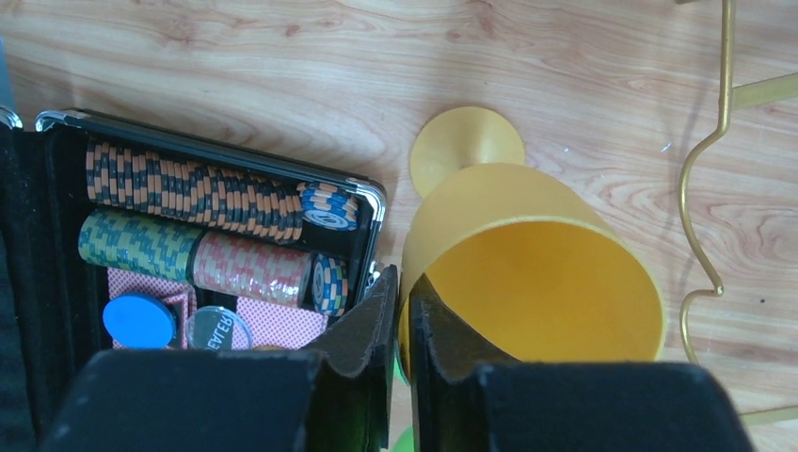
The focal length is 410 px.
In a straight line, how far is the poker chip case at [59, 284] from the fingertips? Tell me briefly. Measured from the fingertips, the poker chip case at [59, 284] is 0.26 meters away.
